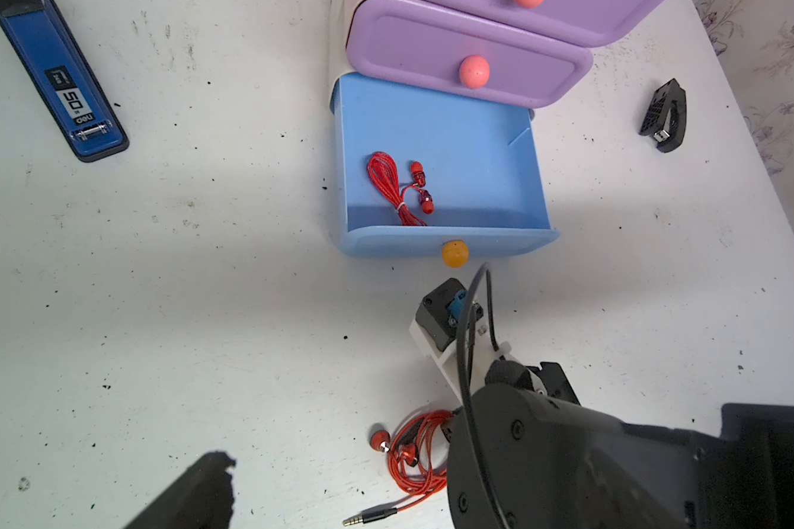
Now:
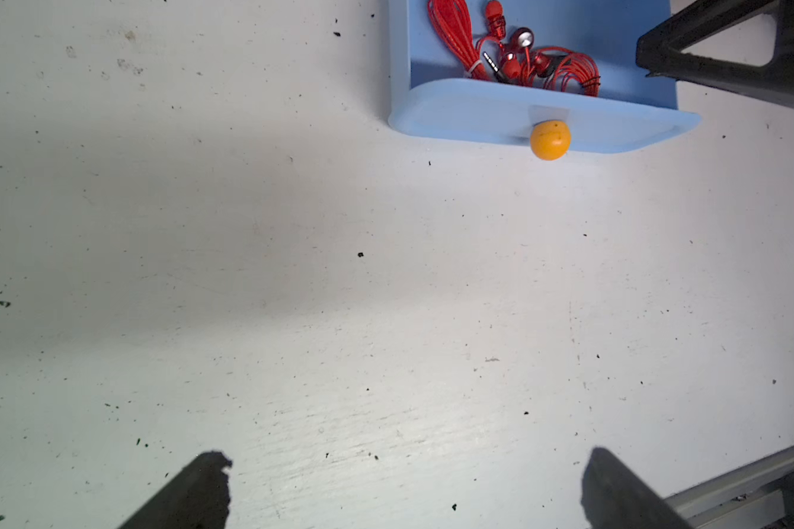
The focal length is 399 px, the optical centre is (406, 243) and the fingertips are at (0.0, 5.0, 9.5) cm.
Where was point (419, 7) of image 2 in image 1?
[360, 169]
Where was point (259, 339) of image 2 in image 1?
[275, 403]
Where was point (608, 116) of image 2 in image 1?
[494, 236]
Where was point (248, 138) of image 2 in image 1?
[266, 263]
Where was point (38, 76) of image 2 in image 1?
[134, 236]
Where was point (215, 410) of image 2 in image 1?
[244, 458]
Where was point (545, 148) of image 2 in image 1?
[451, 259]
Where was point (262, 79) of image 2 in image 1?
[275, 222]
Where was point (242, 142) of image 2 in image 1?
[262, 265]
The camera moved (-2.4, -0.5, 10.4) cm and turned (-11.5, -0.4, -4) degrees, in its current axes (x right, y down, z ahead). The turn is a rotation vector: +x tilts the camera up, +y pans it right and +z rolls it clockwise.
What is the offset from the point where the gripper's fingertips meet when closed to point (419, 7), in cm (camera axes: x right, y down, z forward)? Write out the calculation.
Same point in image 1: (360, 169)
Lens distortion: small, but non-square pixels can throw off triangulation
Depth ≈ 26.4 cm
Right of the camera ≈ 0.9 cm
Down from the camera ≈ -14.6 cm
From the fingertips = (right, down, depth) − fingertips = (0.9, -14.6, 26.4) − (0.0, 5.0, 9.5) = (0.9, -19.6, 16.9) cm
Between the fingers? no
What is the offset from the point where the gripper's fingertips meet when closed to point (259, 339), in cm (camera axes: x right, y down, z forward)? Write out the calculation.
Same point in image 1: (275, 403)
Lens distortion: small, but non-square pixels can throw off triangulation
Depth ≈ 21.4 cm
Right of the camera ≈ -7.8 cm
Down from the camera ≈ 4.8 cm
From the fingertips = (right, down, depth) − fingertips = (-7.8, 4.8, 21.4) − (0.0, 5.0, 9.5) = (-7.8, -0.2, 11.9) cm
Between the fingers? no
